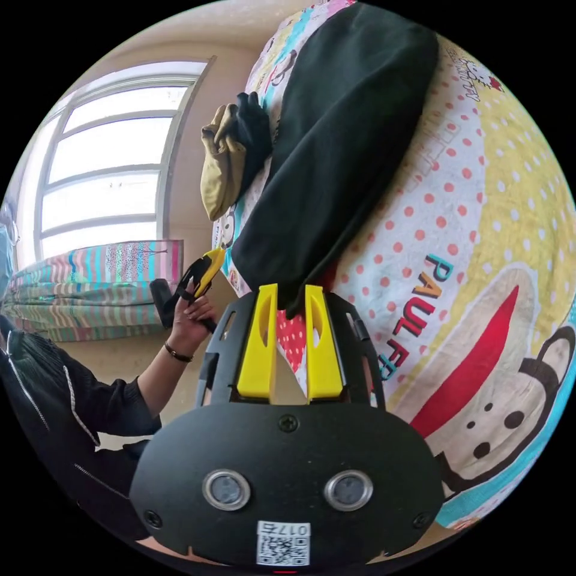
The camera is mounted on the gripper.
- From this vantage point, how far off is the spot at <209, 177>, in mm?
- 375mm
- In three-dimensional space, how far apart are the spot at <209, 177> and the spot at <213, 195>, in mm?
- 57mm
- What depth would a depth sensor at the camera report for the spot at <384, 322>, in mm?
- 141mm
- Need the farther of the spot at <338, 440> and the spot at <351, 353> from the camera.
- The spot at <351, 353>
